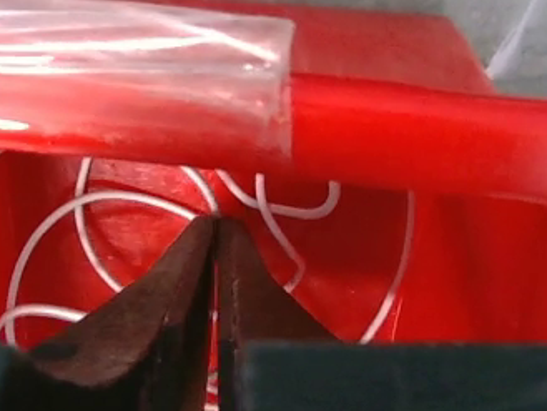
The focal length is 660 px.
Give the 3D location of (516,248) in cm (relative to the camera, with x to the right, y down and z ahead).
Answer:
(2.8, 0.5, 7.8)

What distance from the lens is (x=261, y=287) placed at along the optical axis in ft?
0.332

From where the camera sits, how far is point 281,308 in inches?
3.65

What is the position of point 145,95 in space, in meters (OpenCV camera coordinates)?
(-0.012, -0.010, 0.059)

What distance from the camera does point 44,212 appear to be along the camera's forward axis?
158 mm

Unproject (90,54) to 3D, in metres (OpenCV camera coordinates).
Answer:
(-0.017, -0.014, 0.059)

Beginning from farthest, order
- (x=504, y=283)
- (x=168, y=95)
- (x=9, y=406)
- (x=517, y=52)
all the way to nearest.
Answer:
(x=517, y=52) → (x=504, y=283) → (x=168, y=95) → (x=9, y=406)

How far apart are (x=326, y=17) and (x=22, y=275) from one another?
100mm

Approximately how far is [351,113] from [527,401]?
32 mm

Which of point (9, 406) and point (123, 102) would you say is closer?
point (9, 406)

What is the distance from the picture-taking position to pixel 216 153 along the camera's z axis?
6.2 cm

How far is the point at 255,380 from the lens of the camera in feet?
0.108

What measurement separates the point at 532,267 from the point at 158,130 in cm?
4.3

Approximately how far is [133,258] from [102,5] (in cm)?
11.0

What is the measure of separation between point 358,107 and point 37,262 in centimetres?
12.9

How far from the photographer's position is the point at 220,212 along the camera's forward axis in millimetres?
154

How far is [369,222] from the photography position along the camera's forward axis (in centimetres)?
15.0

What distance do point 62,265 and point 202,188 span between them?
0.045 metres

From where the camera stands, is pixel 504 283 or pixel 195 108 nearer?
pixel 195 108

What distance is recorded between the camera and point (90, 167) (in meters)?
0.152

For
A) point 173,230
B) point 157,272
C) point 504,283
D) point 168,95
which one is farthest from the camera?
point 173,230

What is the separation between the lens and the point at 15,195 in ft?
0.511
